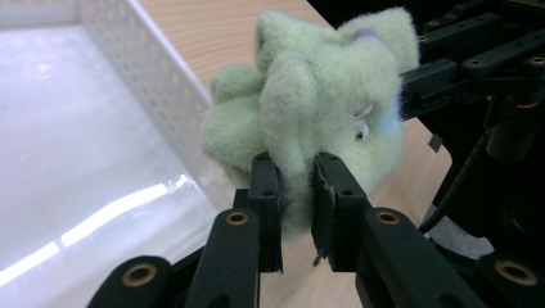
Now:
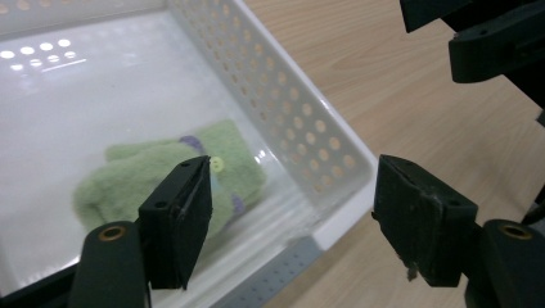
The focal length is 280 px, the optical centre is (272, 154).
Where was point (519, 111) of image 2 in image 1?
[417, 135]
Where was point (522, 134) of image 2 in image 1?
[418, 155]
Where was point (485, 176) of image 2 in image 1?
[389, 194]
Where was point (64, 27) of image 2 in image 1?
out of view
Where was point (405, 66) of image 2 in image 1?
hidden
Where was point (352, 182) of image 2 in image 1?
hidden
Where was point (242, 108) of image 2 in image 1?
[162, 133]
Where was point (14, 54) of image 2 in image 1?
out of view
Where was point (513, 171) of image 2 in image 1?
[411, 188]
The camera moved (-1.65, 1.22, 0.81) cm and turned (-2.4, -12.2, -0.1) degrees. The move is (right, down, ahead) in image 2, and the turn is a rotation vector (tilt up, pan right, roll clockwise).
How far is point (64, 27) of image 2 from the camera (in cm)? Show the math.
Match in image 1: out of view, so can't triangulate
Depth ~ 24.7 cm
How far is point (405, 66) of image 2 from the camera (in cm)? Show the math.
Match in image 1: hidden, so can't triangulate
Depth ~ 36.2 cm
